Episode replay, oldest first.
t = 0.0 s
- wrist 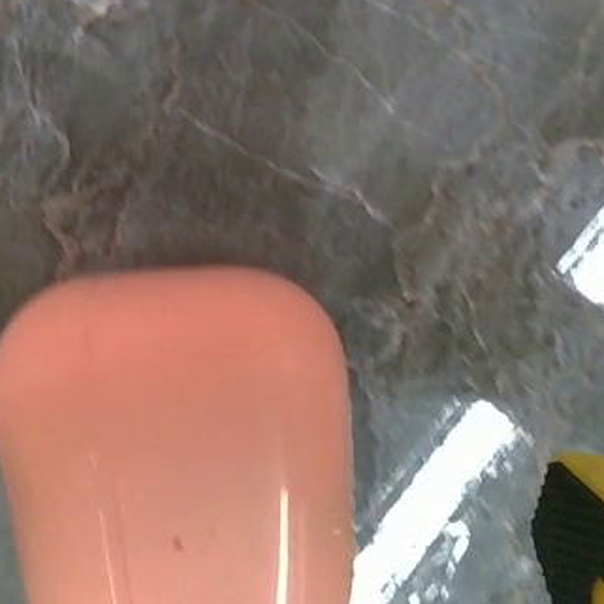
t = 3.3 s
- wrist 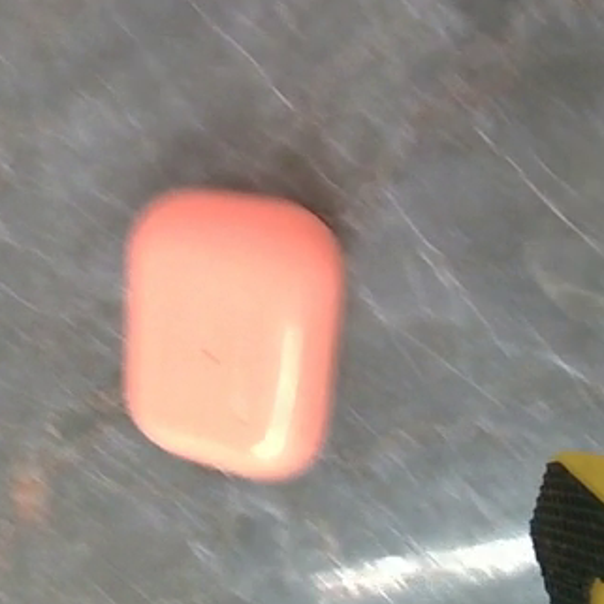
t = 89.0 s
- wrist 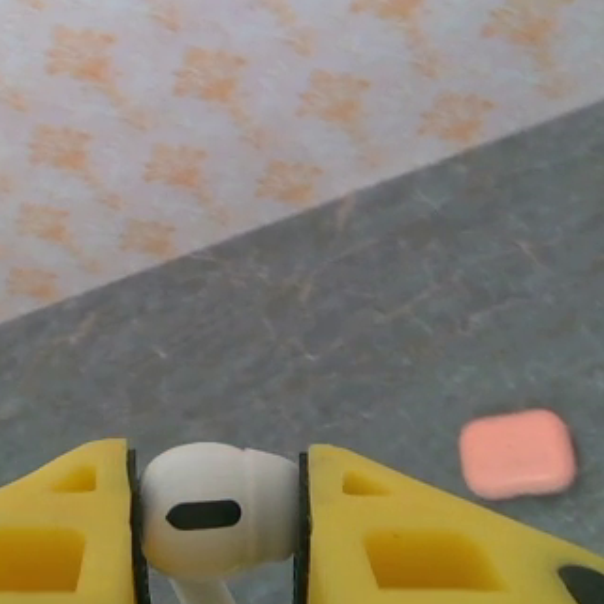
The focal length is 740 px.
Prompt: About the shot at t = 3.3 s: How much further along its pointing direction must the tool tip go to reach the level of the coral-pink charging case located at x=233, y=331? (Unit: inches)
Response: 2 in

